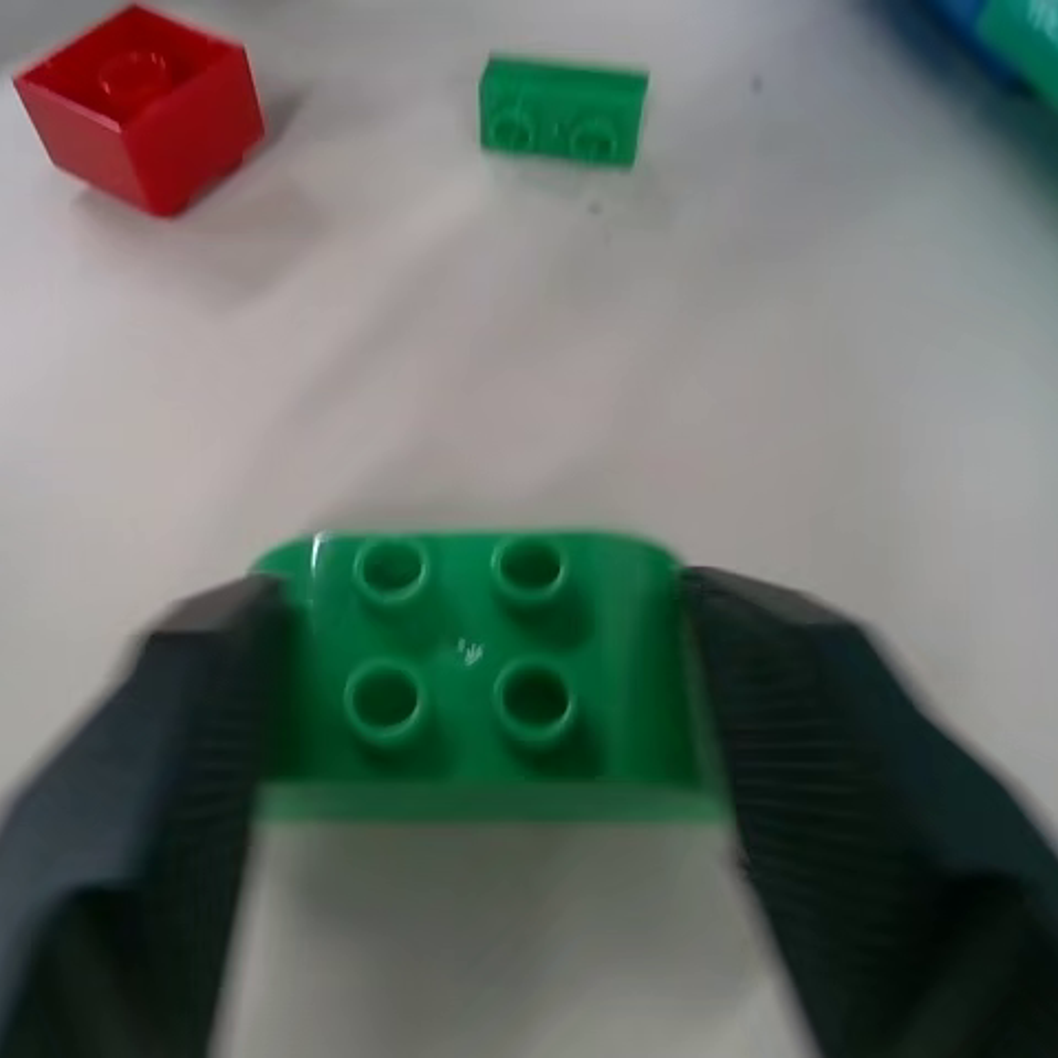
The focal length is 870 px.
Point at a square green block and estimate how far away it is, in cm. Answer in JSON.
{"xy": [538, 109], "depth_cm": 16.8}
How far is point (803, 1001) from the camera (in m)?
0.073
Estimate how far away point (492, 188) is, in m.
0.173
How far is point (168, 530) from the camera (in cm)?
13.1
